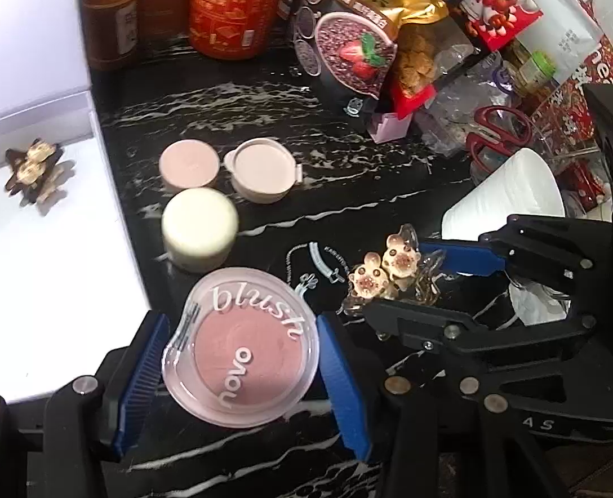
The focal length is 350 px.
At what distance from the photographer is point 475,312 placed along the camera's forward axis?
0.343 metres

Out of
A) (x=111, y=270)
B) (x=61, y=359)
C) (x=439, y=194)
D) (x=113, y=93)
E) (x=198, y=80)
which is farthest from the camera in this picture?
(x=439, y=194)

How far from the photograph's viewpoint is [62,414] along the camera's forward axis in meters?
0.057

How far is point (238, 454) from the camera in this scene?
222 millimetres

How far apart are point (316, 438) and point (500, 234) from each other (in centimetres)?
19.8

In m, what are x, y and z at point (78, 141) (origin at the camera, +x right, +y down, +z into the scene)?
(-0.207, -0.099, 0.257)

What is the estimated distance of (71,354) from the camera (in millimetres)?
202

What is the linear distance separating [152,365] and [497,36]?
1.161 ft

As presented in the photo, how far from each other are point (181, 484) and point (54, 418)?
0.655ft

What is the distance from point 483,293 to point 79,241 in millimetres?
405

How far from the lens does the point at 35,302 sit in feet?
0.663

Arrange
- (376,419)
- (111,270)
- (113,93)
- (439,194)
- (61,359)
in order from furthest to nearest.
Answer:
(439,194) → (113,93) → (111,270) → (61,359) → (376,419)

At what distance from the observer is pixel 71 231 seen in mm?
231

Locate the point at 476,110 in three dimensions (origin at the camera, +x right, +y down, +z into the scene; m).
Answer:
(0.199, -0.149, 0.337)

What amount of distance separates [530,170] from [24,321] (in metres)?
0.435

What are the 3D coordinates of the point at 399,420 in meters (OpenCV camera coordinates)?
(0.023, 0.040, 0.072)

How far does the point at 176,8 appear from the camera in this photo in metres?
0.298

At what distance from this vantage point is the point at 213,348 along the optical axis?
0.107 metres

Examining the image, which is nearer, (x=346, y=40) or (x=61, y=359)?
(x=61, y=359)

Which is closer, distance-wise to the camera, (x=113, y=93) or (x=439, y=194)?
(x=113, y=93)

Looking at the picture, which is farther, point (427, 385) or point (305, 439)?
point (427, 385)

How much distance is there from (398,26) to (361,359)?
0.287 metres

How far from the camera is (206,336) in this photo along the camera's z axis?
0.108 meters
